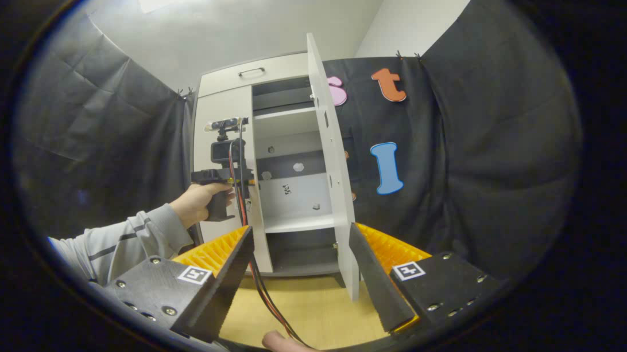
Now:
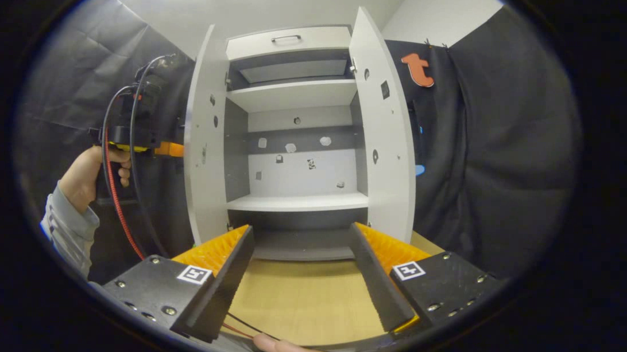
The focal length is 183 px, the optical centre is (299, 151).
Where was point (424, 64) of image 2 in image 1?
[395, 78]
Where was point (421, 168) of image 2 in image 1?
[399, 184]
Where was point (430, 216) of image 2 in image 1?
[416, 227]
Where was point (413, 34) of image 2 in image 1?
[384, 49]
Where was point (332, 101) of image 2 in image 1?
[302, 128]
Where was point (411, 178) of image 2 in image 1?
[346, 201]
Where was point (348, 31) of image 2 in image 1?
[306, 58]
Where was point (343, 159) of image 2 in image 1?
[316, 183]
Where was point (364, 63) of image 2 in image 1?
[316, 91]
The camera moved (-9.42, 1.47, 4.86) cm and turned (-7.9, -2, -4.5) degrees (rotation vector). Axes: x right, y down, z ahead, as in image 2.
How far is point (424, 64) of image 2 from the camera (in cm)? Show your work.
Match in image 1: (395, 78)
Lens distortion: too large to triangulate
Estimated depth: about 82.8 cm
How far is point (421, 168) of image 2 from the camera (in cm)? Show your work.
Match in image 1: (399, 184)
Lens distortion: too large to triangulate
Estimated depth: about 82.8 cm
